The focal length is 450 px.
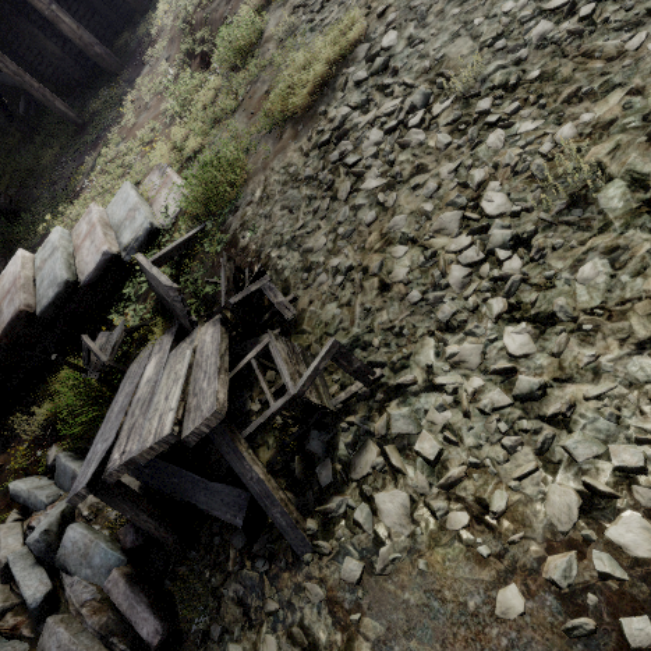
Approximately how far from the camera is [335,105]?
537cm

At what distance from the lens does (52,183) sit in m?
13.8

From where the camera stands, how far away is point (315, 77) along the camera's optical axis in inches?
215

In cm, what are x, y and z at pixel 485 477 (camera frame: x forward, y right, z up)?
(265, 94, -90)

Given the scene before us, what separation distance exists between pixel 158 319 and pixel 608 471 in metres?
4.75

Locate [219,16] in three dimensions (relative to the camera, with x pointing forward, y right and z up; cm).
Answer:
(1040, -248, 716)

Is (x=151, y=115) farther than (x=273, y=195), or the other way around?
(x=151, y=115)

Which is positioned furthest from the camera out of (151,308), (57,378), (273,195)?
(57,378)

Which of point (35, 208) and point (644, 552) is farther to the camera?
point (35, 208)

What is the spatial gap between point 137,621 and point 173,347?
2.54 m

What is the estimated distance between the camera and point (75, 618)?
12.6 ft

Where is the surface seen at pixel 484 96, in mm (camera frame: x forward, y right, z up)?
(3925, 1354, 1958)

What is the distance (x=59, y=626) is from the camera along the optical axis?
145 inches

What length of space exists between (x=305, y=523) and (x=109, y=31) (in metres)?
20.0

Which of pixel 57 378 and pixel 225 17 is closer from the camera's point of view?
pixel 57 378

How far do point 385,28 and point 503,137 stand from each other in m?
2.75

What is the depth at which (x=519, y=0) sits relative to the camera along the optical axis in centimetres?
411

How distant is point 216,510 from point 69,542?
6.31 ft

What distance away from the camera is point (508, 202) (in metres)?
3.33

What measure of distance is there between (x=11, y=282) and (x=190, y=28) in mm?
8253

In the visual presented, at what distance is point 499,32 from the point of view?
13.4ft

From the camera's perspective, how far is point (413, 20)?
200 inches

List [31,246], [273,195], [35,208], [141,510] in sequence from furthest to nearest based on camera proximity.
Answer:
[35,208], [31,246], [273,195], [141,510]
